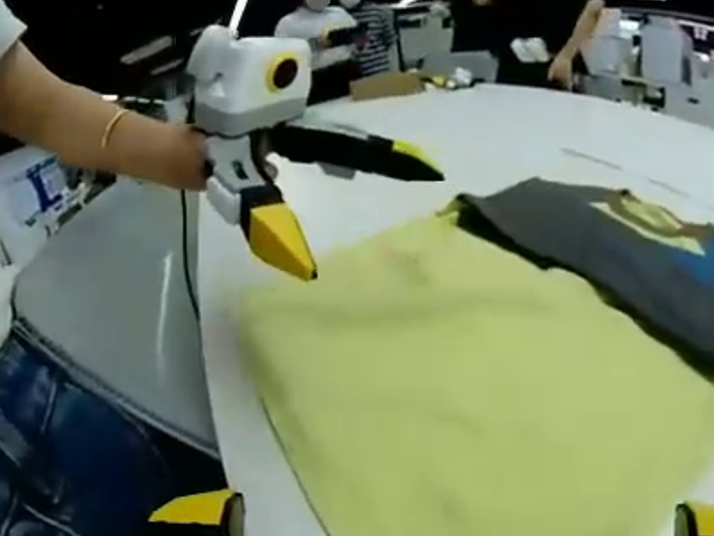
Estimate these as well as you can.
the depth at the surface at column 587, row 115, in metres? 0.757 m
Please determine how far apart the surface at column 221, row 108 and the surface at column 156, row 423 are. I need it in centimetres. 20.5 cm
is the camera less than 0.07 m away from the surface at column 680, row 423 no
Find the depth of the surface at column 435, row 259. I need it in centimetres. 32.8 cm
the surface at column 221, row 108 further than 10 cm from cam yes
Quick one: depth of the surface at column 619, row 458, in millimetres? 138 mm
